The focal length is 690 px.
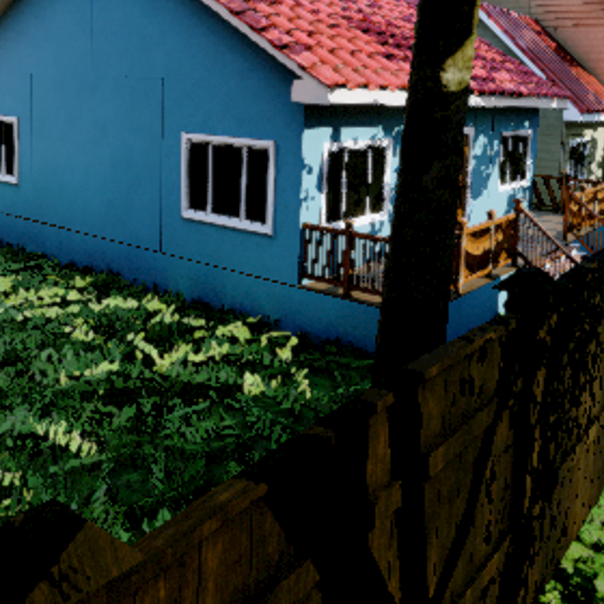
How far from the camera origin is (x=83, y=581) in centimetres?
178

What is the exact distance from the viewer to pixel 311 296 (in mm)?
10210

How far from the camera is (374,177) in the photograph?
11.5 meters

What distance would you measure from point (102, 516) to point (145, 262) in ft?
22.3

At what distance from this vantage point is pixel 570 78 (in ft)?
67.8

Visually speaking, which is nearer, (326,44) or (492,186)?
(326,44)

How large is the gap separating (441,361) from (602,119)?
67.5 feet

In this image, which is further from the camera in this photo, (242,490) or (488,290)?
(488,290)

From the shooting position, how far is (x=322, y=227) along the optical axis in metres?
9.89

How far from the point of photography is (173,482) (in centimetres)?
685

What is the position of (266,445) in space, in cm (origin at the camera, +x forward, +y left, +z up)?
(754, 36, -138)

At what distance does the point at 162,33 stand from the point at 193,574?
10340mm

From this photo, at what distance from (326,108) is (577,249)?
6.75 metres

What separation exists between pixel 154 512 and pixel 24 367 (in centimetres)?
354

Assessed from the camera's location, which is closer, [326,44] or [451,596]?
[451,596]

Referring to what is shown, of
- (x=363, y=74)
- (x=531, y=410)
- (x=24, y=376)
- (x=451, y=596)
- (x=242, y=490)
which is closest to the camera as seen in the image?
(x=242, y=490)

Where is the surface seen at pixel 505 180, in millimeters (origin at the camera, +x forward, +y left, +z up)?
(16169, -4888, 2993)

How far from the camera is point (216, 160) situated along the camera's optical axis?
35.5 feet

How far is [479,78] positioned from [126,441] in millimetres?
10140

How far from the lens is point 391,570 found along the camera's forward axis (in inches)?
135

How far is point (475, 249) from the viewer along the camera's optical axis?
414 inches

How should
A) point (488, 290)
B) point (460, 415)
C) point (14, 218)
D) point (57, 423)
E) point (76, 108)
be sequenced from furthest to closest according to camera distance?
point (14, 218) → point (76, 108) → point (488, 290) → point (57, 423) → point (460, 415)

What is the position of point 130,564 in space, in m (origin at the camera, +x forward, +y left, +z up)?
(1.87, 0.42, -0.61)
